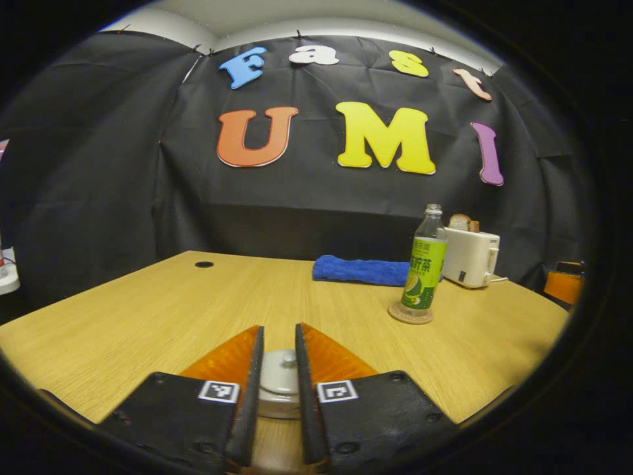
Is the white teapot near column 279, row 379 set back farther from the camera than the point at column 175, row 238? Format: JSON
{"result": false}
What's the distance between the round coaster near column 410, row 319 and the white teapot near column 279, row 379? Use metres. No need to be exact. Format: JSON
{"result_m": 0.28}
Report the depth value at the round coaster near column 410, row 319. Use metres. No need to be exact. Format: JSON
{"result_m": 0.30}
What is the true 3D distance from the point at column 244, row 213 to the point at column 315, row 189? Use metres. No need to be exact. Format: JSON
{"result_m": 0.25}
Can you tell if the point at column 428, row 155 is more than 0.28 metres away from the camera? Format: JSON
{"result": true}
